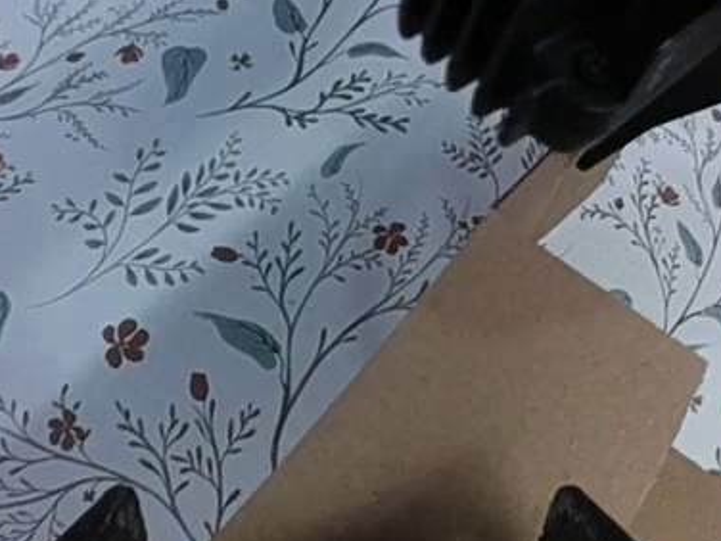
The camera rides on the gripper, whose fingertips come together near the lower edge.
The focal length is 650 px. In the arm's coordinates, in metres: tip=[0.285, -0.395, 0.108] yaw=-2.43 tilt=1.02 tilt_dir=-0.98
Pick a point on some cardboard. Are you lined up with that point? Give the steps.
Cardboard: at (522, 382)
Spot straight below the gripper: (340, 529)
Error right in the image ~ 0.033 m
Error up in the image ~ 0.026 m
Image right, in the arm's axes = (cos(yaw), sin(yaw)) = (cos(-2.43), sin(-2.43)) = (-0.757, -0.653)
Image up, in the arm's axes = (-sin(yaw), cos(yaw)) = (0.653, -0.757)
Move = error right * image right + error up * image up = 0.033 * (-0.757, -0.653) + 0.026 * (0.653, -0.757) = (-0.008, -0.041) m
Target = tip + move = (0.285, -0.395) + (-0.008, -0.041) = (0.277, -0.436) m
Length of the move = sqrt((-0.008)**2 + (-0.041)**2) = 0.042 m
Lined up (within 0.02 m)? 0.042 >= 0.02, so no
